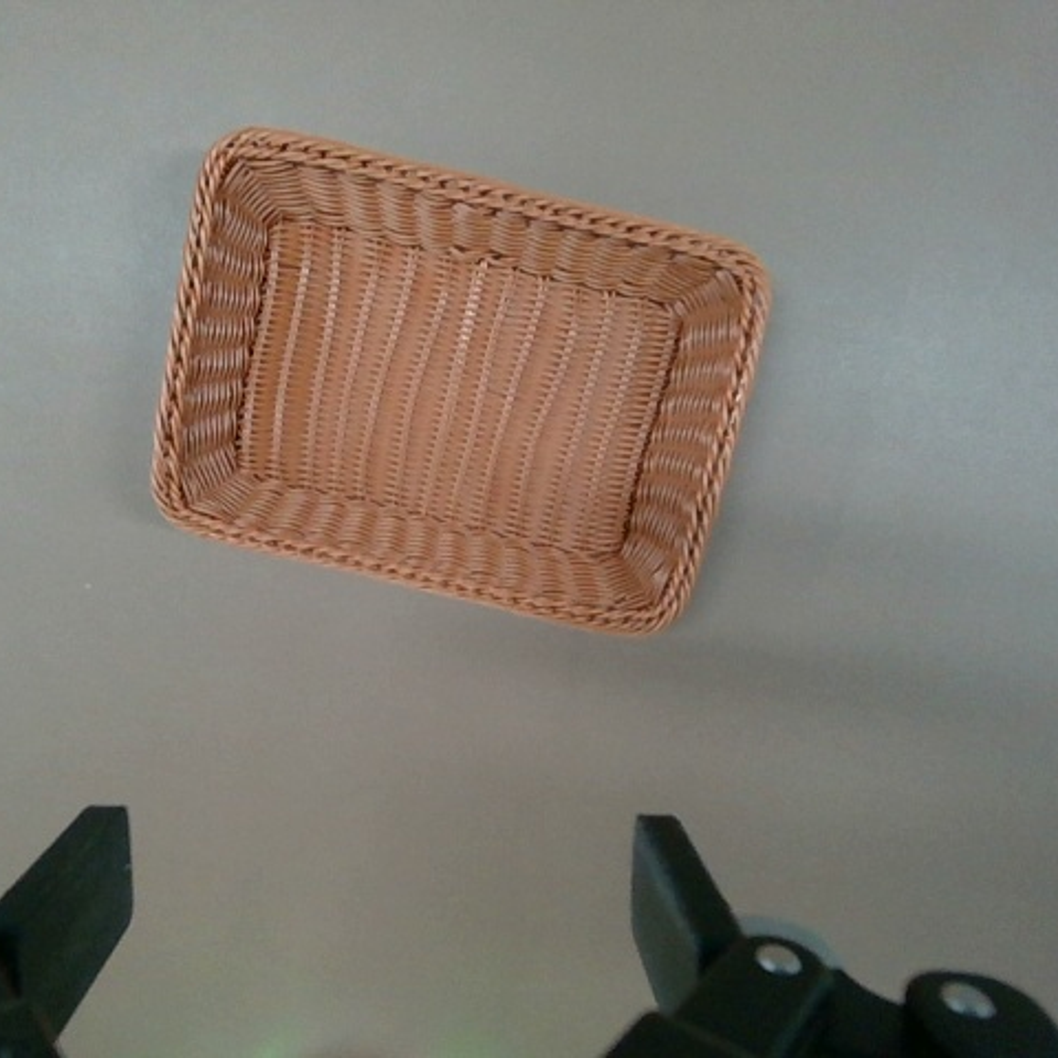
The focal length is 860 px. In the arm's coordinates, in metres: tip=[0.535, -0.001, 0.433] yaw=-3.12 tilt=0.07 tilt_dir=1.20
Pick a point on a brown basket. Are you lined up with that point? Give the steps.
Brown basket: pixel (199, 331)
Where the gripper would land: (437, 539)
Gap right in the picture ≈ -0.144 m
Gap up in the picture ≈ 0.137 m
Picture right, in the arm's axes = (cos(yaw), sin(yaw)) = (cos(-3.12), sin(-3.12)) = (-1.000, -0.022)
Picture up, in the arm's axes = (-sin(yaw), cos(yaw)) = (0.022, -1.000)
Move = gap right · picture right + gap up · picture up = -0.144 · (-1.000, -0.022) + 0.137 · (0.022, -1.000) = (0.147, -0.134) m
Goal = tip + move = (0.535, -0.001) + (0.147, -0.134) = (0.682, -0.135) m
Length of the move = √(0.147² + (-0.134)²) = 0.199 m
Lined up (within 0.02 m)? 0.199 ≥ 0.02, so no
